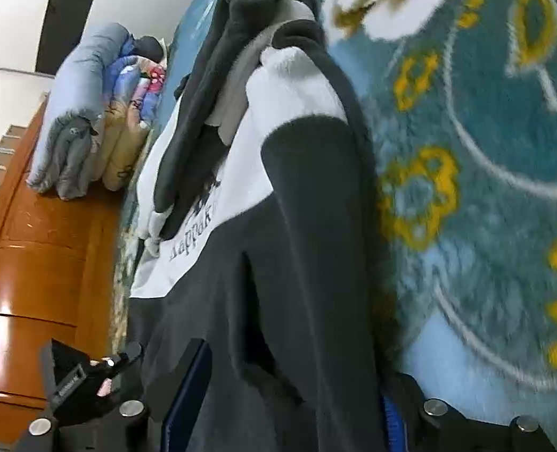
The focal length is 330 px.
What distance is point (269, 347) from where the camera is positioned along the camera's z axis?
14.1cm

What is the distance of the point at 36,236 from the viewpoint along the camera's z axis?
991mm

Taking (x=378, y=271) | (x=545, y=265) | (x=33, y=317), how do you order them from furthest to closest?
(x=33, y=317), (x=378, y=271), (x=545, y=265)

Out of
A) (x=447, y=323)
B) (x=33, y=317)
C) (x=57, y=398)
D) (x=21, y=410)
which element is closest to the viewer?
(x=447, y=323)

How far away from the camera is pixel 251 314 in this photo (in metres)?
0.155

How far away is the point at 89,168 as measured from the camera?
107.3 centimetres

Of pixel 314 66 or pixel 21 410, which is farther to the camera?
pixel 21 410

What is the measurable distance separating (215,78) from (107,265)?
1105 millimetres

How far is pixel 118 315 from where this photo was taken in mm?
831

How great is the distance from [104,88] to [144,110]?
18.2 centimetres

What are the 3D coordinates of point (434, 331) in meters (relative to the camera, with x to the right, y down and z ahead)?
(0.050, 0.032, 0.092)

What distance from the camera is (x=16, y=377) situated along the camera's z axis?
0.704m

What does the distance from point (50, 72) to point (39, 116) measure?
22.74 inches

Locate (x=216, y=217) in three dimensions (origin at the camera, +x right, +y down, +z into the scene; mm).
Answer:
(-41, -6, 216)

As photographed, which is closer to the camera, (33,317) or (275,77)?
(275,77)

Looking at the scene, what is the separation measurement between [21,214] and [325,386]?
1380 millimetres

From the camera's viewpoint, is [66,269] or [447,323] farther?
[66,269]

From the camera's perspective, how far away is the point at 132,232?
85.3cm

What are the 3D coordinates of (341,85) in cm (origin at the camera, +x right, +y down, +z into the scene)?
(3.1, -7.1, 15.2)

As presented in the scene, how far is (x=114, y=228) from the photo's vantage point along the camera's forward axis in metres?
1.192

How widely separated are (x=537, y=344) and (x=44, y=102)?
204.8cm

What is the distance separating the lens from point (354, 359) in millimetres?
90

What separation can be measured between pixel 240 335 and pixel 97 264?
3.757ft
